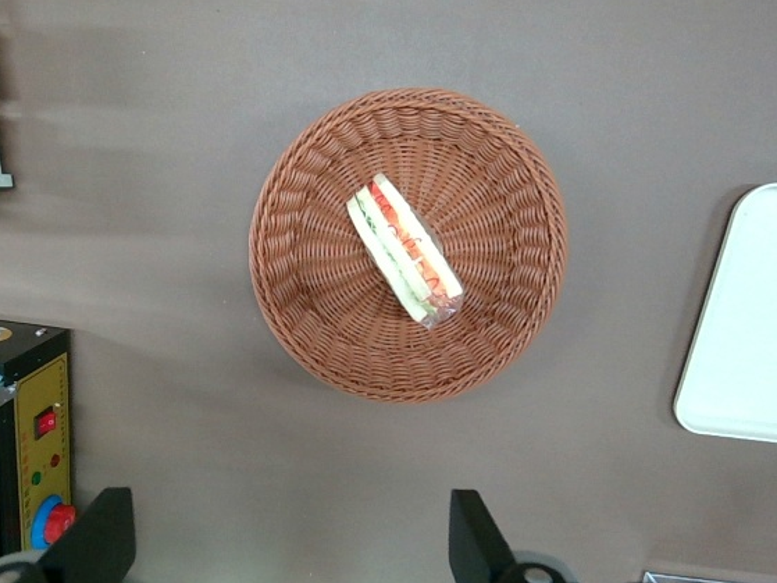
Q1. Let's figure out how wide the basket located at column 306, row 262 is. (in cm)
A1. Roughly 29.1 cm

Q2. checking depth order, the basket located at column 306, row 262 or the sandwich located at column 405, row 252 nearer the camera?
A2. The sandwich

